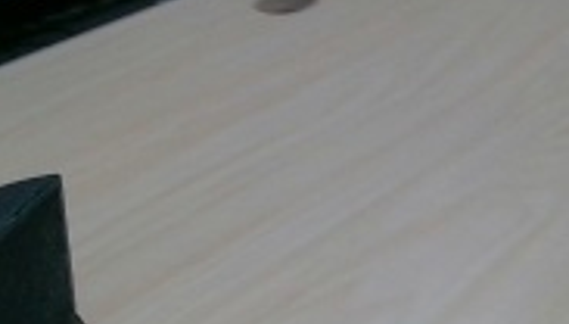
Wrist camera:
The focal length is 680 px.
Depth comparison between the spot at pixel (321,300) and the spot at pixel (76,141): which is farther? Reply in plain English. I'd go with the spot at pixel (76,141).
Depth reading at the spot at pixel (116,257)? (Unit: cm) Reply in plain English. 31.0 cm or so.
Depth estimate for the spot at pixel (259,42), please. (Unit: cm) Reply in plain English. 47.9 cm, roughly.
